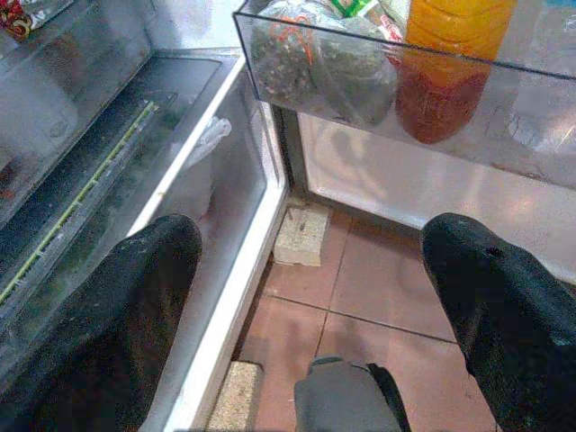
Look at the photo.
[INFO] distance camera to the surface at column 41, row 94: 36.1 centimetres
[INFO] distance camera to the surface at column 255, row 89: 37.7 centimetres
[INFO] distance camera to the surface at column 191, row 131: 41.6 centimetres
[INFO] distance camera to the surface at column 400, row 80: 29.0 centimetres
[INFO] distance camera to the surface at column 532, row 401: 6.1 centimetres
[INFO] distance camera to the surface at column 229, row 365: 58.9 centimetres
